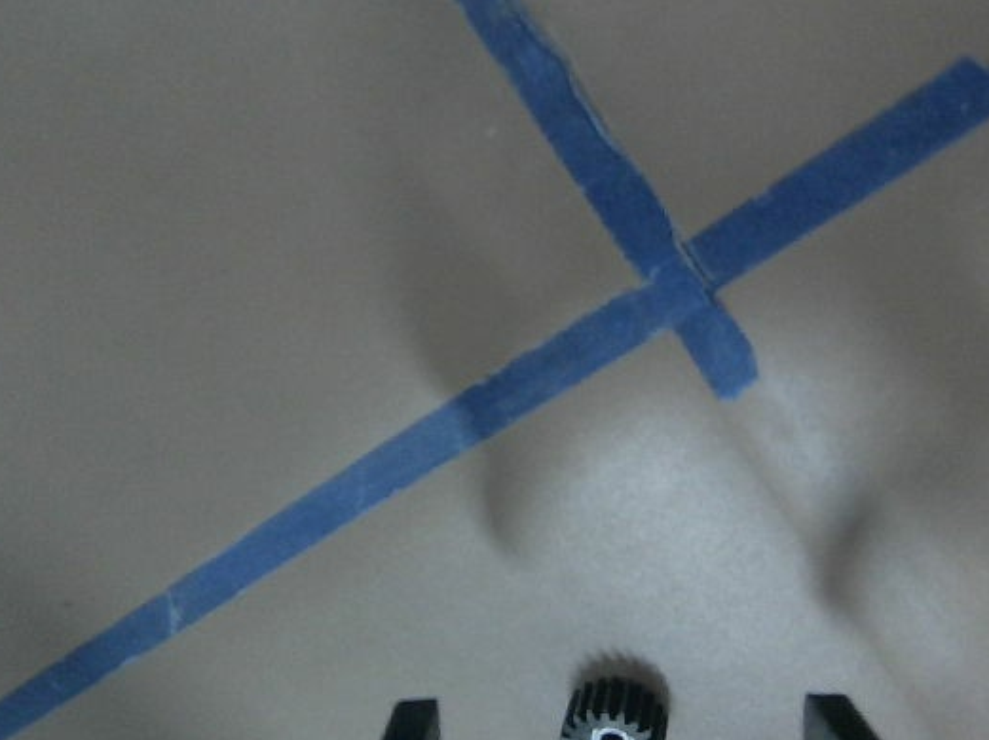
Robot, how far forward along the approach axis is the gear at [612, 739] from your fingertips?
approx. 0.023 m
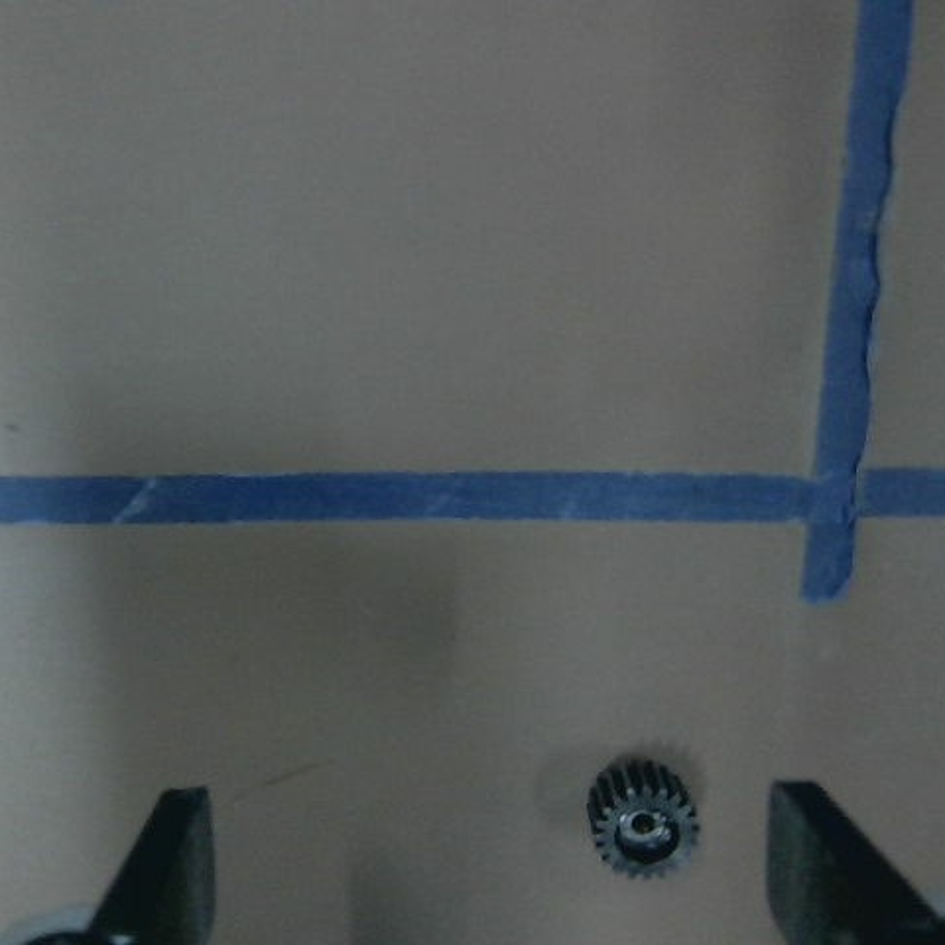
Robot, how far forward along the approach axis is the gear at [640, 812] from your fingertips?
approx. 0.029 m
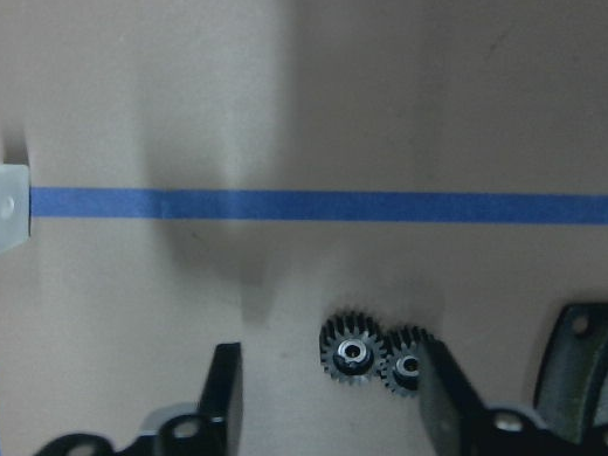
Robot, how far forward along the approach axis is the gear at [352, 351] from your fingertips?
approx. 0.022 m
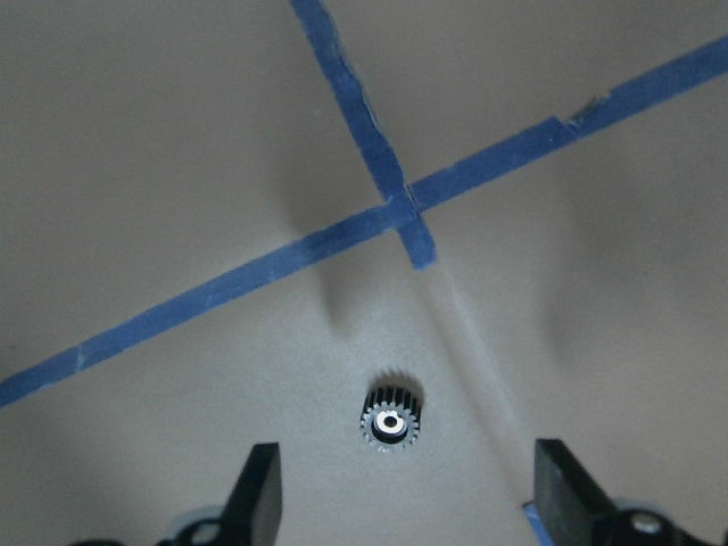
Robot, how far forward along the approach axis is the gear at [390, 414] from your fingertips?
approx. 0.034 m
